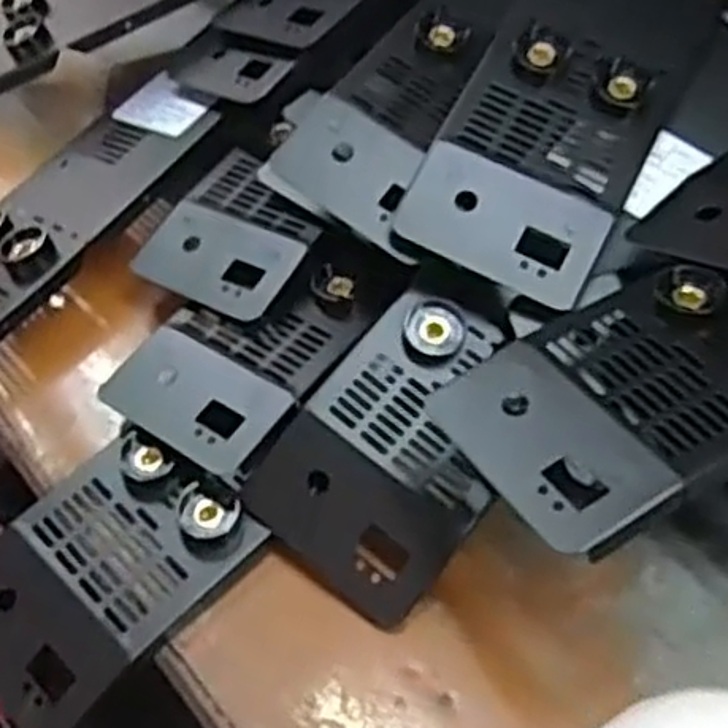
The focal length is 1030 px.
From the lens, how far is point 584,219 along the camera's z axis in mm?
509

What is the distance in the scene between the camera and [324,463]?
0.50 meters

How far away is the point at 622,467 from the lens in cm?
41.0

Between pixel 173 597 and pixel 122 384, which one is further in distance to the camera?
pixel 122 384

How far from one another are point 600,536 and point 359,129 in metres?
0.25

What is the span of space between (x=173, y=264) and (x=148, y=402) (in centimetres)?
8.8

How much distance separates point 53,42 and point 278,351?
0.29 meters

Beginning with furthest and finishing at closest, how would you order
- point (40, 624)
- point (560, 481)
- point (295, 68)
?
point (295, 68), point (40, 624), point (560, 481)

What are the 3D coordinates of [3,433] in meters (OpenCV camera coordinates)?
(-0.197, 0.039, 0.554)

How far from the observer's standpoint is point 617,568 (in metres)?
0.51

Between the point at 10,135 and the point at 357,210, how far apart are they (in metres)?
0.33

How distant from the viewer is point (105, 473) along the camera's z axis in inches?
20.36

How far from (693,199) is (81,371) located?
34.7cm

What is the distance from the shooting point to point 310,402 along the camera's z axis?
20.03 inches

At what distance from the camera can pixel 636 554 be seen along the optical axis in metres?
0.51

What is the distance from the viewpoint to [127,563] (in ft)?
1.62

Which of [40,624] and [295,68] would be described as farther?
[295,68]

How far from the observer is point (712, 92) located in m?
0.57

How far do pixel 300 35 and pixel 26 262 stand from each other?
210 mm

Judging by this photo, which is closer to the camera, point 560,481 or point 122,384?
point 560,481

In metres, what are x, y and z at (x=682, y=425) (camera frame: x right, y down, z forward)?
(0.122, 0.023, 0.421)

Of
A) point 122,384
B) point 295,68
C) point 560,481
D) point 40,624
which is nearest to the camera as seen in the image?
point 560,481

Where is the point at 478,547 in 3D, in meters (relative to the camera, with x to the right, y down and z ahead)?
(0.053, 0.087, 0.512)
